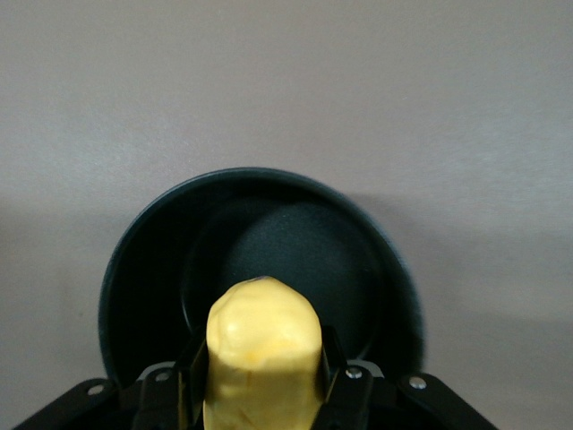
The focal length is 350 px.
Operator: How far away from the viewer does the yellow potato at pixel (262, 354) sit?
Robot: 121mm from the camera.
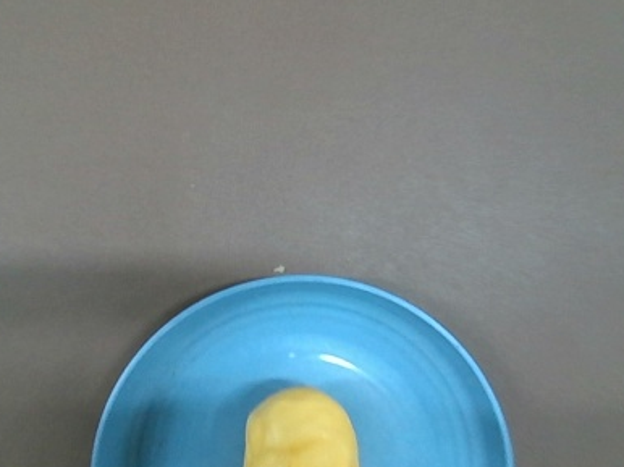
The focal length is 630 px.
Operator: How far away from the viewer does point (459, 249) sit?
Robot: 312mm from the camera.
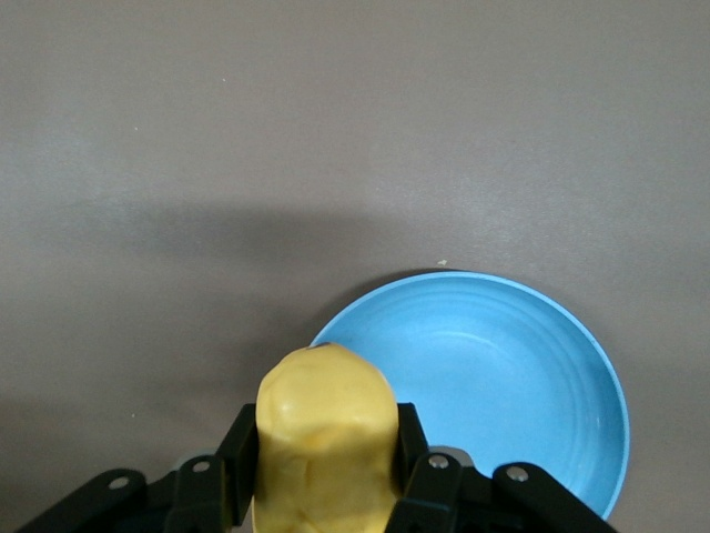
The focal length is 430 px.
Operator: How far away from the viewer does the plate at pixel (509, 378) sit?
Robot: 255mm from the camera.
